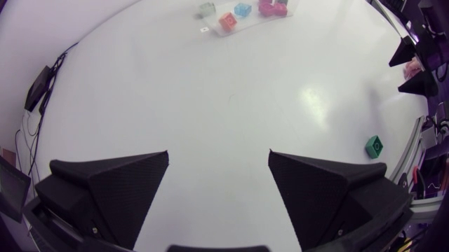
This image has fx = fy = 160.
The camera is 236 mm above the tabletop.
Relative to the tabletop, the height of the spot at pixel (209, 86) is 0 mm.
